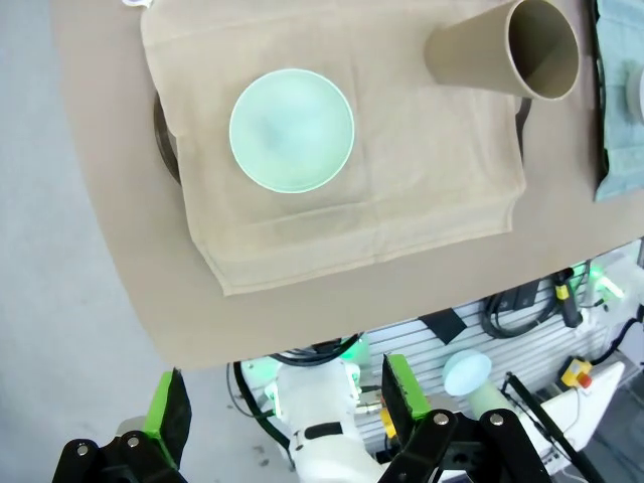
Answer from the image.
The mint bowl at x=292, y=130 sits 12.9 in from the camera.
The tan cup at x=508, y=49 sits 8.1 in from the camera.
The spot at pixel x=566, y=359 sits 33.2 in from the camera.
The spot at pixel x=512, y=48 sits 11.4 in from the camera.
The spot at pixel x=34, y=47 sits 36.2 in from the camera.
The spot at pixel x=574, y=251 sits 19.7 in from the camera.
